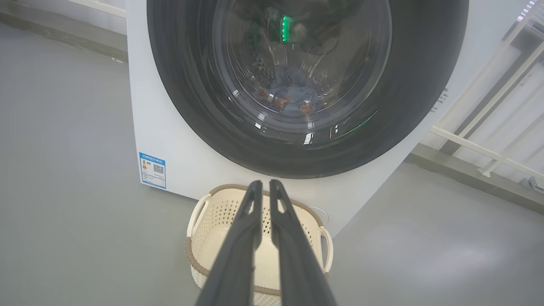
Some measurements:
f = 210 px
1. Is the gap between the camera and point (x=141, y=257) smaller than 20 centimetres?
no
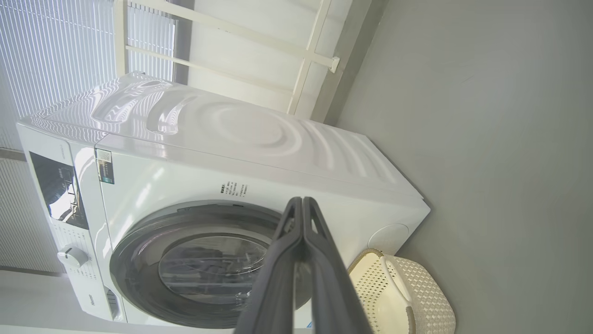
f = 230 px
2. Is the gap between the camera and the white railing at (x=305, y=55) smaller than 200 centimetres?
yes
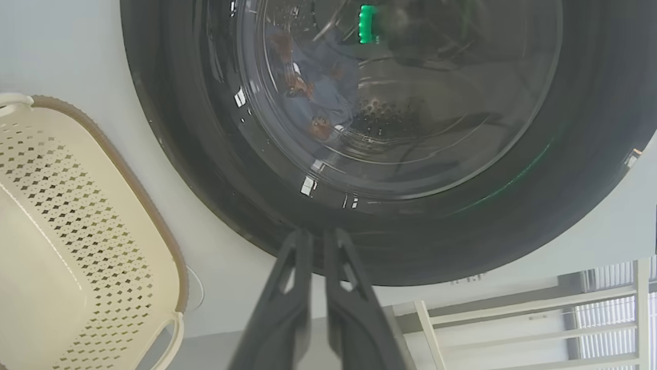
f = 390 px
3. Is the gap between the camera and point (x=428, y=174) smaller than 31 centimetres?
no
